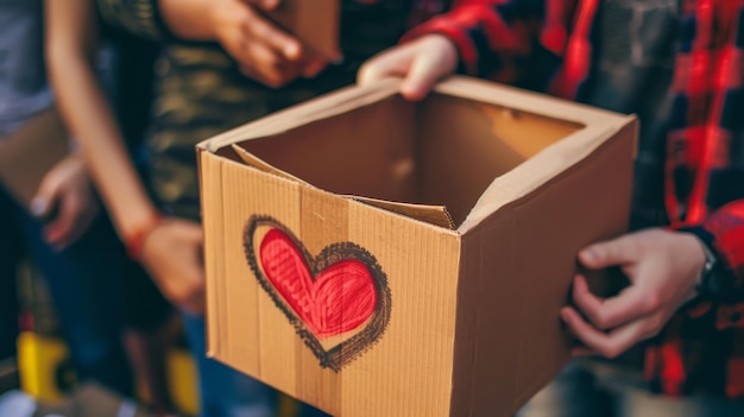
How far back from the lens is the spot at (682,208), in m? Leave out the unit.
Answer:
1.38
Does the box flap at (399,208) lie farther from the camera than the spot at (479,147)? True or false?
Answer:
false
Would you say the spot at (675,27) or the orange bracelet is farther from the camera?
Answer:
orange bracelet
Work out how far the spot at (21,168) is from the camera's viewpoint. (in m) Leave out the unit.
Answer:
1.93
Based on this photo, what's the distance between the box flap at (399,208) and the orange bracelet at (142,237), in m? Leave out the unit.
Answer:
0.79
